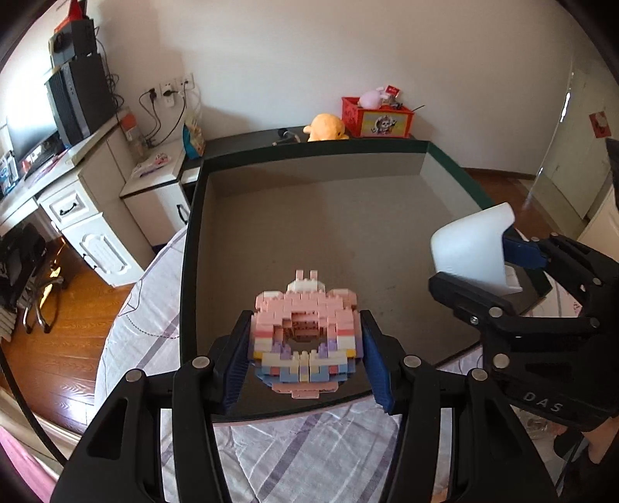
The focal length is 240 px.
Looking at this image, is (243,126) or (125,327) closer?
(125,327)

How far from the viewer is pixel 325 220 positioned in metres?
0.235

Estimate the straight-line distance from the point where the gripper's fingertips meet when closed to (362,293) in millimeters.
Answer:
71

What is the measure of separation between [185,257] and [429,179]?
0.957 feet

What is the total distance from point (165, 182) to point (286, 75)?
744 millimetres

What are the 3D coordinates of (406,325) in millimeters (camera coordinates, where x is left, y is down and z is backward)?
(-79, 55, -166)

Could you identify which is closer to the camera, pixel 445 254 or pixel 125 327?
pixel 445 254

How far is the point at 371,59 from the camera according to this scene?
2.901 ft

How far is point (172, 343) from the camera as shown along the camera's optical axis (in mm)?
160

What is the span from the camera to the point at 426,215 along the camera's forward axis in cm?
24.5

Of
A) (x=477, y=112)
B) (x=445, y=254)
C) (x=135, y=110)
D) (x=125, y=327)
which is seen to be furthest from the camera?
(x=477, y=112)

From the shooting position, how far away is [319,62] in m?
0.875

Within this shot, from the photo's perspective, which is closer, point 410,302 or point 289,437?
point 289,437

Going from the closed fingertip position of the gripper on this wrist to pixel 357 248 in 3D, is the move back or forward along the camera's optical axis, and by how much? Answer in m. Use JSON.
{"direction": "forward", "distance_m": 0.083}

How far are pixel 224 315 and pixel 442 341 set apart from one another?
0.171 metres

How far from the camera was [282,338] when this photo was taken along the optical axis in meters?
0.096

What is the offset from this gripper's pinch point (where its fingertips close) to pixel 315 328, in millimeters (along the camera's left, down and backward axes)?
(-5, -1, 26)

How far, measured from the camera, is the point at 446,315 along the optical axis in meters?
0.169

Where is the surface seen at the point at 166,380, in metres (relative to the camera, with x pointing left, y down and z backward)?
(0.049, 0.045, -0.066)

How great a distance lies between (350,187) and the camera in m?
0.269

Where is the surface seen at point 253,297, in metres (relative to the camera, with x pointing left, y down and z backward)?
(0.039, 0.033, -0.179)

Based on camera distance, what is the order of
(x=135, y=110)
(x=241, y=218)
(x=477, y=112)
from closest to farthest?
(x=241, y=218), (x=135, y=110), (x=477, y=112)

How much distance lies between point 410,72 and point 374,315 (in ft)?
4.712

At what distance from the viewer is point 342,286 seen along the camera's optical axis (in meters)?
0.188

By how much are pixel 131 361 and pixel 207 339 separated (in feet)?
0.287

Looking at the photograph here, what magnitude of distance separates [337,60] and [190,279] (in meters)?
1.241

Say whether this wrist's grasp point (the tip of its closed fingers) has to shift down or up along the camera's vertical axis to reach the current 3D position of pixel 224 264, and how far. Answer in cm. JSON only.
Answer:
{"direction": "up", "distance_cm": 2.6}
